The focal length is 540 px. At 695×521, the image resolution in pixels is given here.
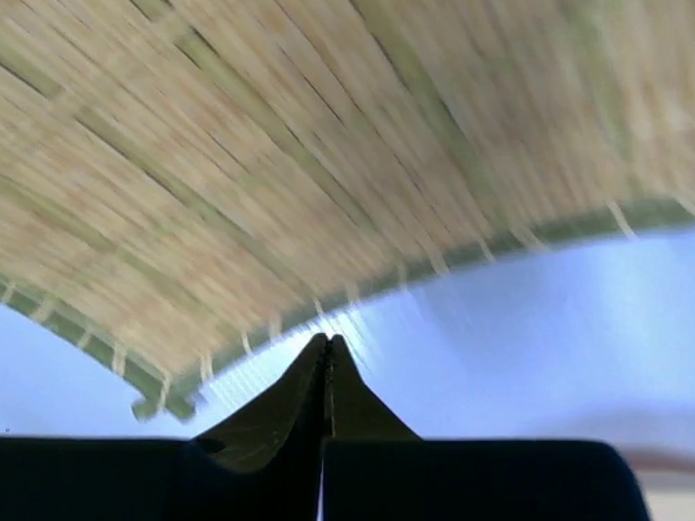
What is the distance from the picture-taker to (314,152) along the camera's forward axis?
165mm

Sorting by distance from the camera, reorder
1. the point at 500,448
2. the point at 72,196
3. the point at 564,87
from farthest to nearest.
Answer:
the point at 72,196, the point at 564,87, the point at 500,448

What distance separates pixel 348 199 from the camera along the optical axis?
172mm

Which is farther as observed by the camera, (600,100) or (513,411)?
(513,411)

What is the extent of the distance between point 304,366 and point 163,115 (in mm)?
91

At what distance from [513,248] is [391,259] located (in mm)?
40

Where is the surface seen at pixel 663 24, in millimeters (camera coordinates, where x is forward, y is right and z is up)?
(144, 84, 63)

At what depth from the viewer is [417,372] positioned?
0.683 ft

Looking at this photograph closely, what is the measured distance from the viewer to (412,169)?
166mm

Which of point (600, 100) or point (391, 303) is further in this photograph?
point (391, 303)

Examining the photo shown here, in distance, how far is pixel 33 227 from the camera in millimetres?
181

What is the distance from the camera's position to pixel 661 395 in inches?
8.31

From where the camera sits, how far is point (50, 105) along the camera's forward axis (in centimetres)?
16.0

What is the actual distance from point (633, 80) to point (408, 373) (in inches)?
4.88

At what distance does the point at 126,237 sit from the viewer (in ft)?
0.595

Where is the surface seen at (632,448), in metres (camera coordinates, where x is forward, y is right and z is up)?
(0.226, 0.121, -0.080)

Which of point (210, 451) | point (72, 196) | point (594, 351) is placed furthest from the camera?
point (594, 351)

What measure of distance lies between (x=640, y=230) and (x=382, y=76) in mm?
97

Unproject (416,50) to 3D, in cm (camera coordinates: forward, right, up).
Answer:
(14.9, 1.9, 5.7)

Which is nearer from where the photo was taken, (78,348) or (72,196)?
(72,196)

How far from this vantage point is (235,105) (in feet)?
0.519

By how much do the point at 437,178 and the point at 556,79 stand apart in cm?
4.3

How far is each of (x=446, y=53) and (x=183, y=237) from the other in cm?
10.0
